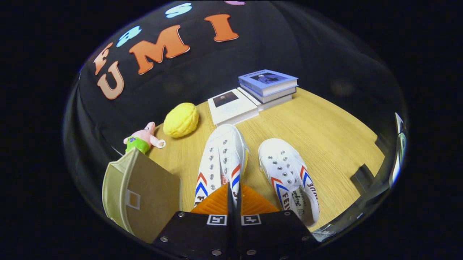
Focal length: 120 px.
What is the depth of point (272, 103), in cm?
41.3
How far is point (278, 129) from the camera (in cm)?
33.7
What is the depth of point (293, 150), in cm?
23.1
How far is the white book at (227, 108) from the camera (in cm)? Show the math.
Real size ~ 16.4 cm
Opposite edges: (211, 115), (250, 100)
Size in the image = sqrt((250 - 211)**2 + (115 - 100)**2) = 42 px
Distance = focal length * real size / size in the image = 120 * 16.4 / 42 = 46.9 cm
